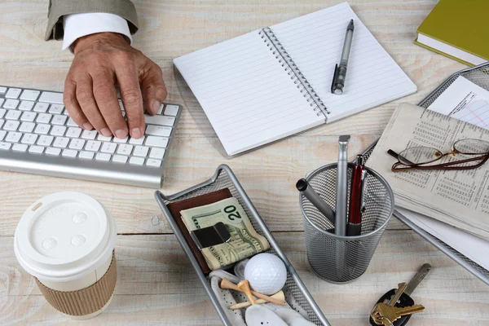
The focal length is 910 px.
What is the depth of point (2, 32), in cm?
122.3
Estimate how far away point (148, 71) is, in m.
1.146
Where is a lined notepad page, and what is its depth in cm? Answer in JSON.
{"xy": [247, 93], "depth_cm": 113.1}
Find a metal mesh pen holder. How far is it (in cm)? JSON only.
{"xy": [339, 247], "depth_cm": 90.4}
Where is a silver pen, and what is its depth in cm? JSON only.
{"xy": [341, 186], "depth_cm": 88.5}
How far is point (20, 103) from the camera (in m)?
1.102
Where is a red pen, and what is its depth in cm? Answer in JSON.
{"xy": [355, 199], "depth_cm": 90.5}
